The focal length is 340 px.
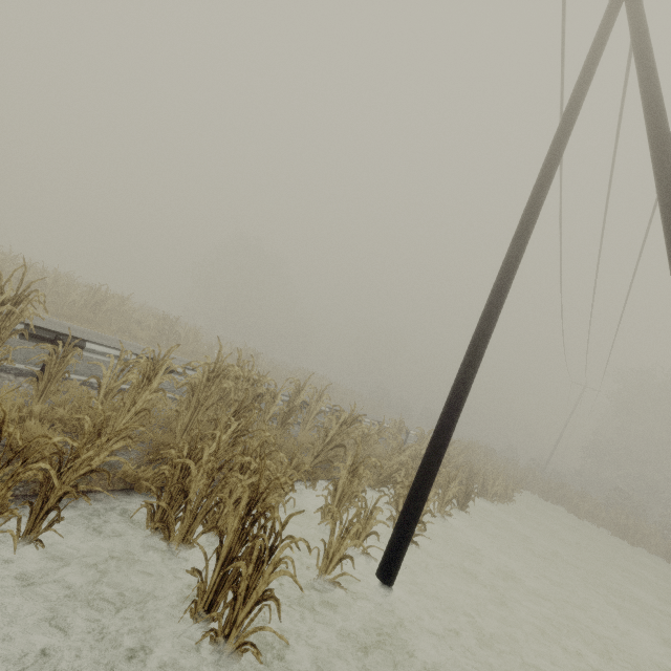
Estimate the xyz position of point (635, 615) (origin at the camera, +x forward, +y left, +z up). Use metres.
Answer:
(9.97, -8.93, -8.33)

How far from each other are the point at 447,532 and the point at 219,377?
8.61m

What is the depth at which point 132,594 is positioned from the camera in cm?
340

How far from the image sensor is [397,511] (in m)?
7.01

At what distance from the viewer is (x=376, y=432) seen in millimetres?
10547

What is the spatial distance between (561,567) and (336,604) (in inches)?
450

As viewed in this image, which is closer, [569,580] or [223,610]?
[223,610]

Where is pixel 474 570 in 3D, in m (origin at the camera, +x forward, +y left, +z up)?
(8.23, -3.41, -5.78)

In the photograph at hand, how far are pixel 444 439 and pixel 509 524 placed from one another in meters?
13.4

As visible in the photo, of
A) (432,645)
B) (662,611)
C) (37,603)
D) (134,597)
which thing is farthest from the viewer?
(662,611)

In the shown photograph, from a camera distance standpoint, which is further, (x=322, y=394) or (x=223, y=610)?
(x=322, y=394)

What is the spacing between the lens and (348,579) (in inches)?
212

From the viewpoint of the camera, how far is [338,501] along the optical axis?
20.5 feet

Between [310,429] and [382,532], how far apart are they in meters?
3.54

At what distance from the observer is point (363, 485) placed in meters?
7.30

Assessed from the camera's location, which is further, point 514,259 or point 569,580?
point 569,580

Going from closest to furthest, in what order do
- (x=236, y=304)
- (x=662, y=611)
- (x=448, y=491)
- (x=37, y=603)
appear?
1. (x=37, y=603)
2. (x=448, y=491)
3. (x=662, y=611)
4. (x=236, y=304)

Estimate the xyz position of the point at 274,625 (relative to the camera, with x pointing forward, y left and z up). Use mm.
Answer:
(3812, 697, -3294)

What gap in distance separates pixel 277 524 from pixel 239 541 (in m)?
3.06

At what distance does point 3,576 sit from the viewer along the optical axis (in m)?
3.01

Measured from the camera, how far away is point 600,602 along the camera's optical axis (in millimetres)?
9836
